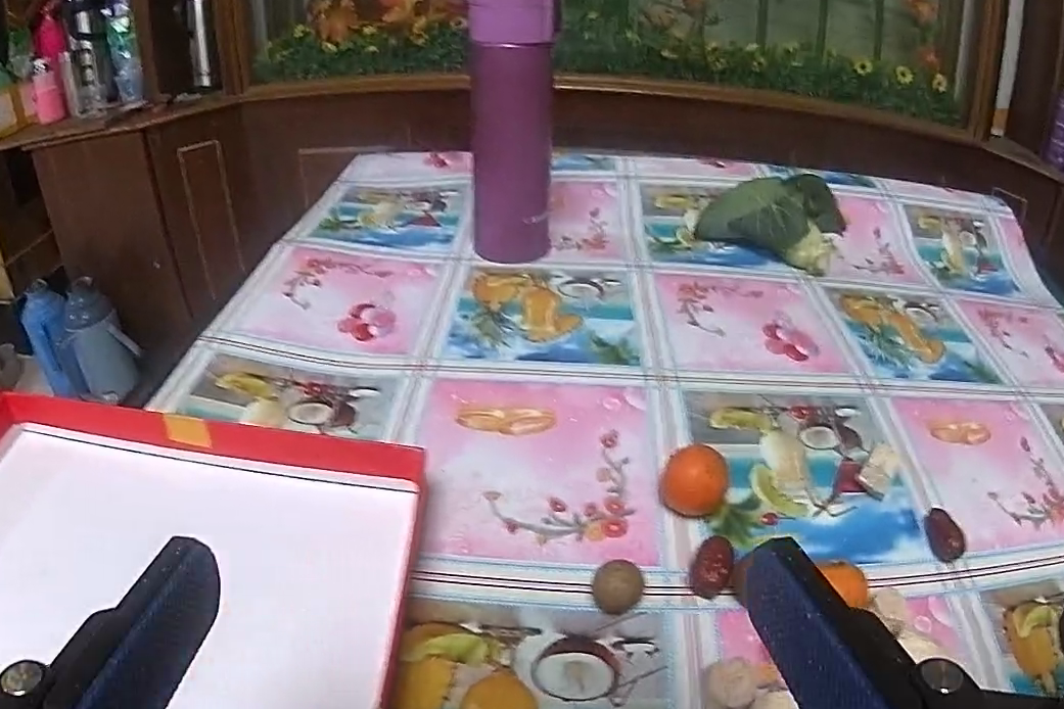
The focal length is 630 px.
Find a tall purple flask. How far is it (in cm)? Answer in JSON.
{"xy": [510, 14], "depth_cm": 38.8}
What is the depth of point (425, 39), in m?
1.276
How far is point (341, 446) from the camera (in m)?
0.286
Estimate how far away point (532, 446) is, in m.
0.329
